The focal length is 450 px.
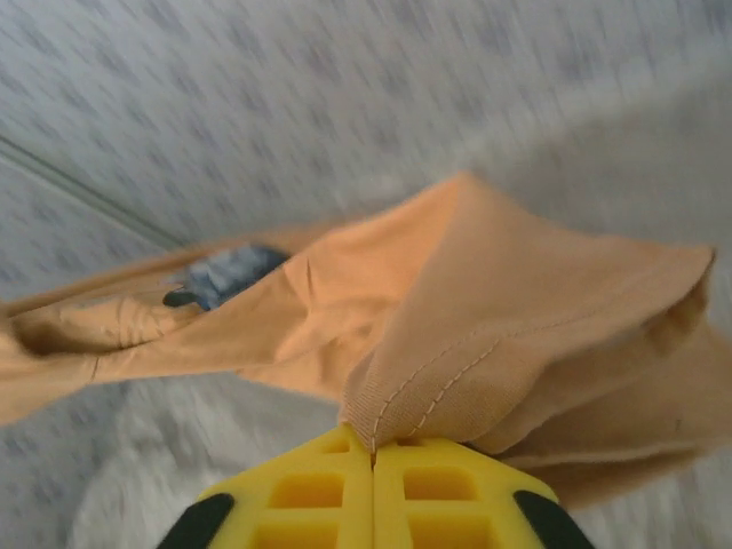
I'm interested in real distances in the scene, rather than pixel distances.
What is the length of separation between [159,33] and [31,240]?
1.458 ft

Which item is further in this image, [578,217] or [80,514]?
[80,514]

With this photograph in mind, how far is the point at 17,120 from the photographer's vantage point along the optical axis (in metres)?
0.672

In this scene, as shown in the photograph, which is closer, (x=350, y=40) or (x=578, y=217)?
(x=578, y=217)

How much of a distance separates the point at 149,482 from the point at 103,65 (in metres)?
0.541

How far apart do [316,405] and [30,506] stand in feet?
1.749

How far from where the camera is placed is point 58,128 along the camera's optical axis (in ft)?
2.205

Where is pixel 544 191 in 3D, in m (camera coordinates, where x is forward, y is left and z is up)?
(0.433, -0.172, 0.081)

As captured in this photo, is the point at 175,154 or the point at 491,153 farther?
the point at 175,154

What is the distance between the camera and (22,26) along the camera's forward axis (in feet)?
1.707

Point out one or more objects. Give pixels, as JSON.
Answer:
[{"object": "t-shirt", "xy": [515, 296]}]

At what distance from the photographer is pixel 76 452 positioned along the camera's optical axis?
0.723 m

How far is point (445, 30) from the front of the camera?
0.436 m

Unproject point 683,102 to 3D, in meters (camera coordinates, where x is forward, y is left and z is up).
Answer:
(0.389, -0.278, 0.152)

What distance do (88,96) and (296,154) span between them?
289 mm

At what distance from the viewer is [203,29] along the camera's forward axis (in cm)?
48.1

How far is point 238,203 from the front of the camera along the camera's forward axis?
763mm

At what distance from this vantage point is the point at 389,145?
1.922 feet
